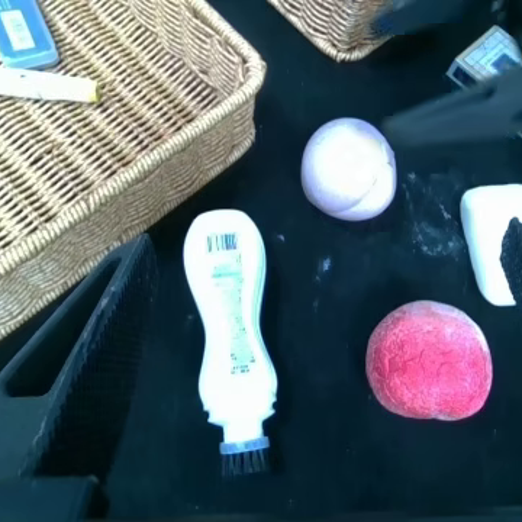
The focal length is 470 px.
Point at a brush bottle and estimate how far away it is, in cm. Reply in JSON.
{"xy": [231, 334], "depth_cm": 25.6}
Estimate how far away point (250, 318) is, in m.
0.262
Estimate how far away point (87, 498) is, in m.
0.057
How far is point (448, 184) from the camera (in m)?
0.355
